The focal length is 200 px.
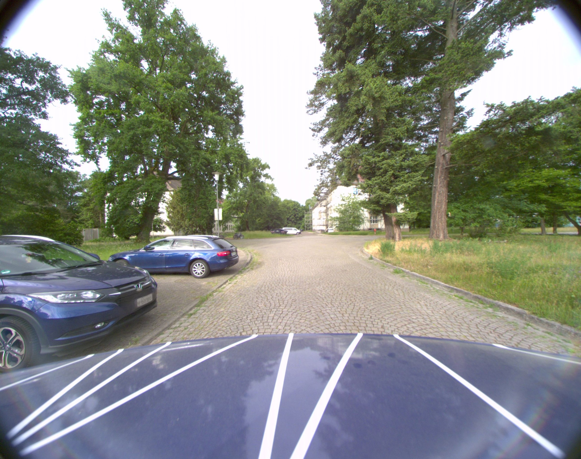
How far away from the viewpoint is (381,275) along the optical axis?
747cm

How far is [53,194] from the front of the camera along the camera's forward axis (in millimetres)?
17230

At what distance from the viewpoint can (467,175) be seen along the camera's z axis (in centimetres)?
1445

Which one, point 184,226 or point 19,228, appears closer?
point 19,228

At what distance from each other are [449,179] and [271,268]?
15.7 m

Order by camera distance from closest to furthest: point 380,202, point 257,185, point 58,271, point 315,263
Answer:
point 58,271
point 315,263
point 380,202
point 257,185

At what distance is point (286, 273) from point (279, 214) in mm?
67602

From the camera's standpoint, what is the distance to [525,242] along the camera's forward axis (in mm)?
13034

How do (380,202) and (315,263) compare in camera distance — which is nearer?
(315,263)

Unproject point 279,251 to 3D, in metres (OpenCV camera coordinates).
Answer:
(-0.88, 1.46, 15.22)

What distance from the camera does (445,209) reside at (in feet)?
44.2

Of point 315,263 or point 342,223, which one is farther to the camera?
point 342,223

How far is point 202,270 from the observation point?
6.84 m

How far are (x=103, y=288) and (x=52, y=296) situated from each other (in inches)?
19.4

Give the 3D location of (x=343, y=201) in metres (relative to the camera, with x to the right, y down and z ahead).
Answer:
(12.49, -7.23, 48.93)

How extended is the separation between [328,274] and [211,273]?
13.4 feet

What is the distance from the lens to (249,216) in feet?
182

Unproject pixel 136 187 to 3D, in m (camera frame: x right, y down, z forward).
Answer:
(-14.49, -4.16, 19.08)

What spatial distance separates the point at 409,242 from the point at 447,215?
9.82ft

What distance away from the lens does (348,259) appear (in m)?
10.8

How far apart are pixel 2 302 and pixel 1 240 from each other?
88.2ft

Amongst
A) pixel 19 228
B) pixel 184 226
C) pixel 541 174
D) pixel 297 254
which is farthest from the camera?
pixel 184 226

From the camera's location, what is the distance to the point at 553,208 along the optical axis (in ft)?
59.9
